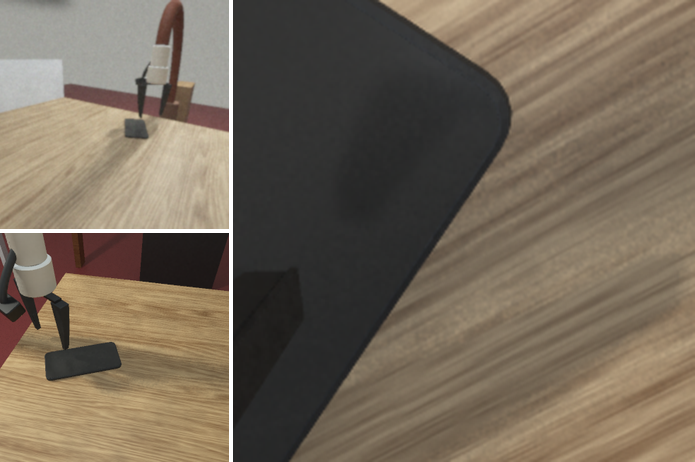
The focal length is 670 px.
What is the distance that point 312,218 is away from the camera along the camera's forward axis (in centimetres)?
14.6

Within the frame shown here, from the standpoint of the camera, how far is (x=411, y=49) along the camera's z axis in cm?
12.8

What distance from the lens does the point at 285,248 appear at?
0.491ft

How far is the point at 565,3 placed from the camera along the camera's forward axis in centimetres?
12.8

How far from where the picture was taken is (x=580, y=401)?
0.17 meters
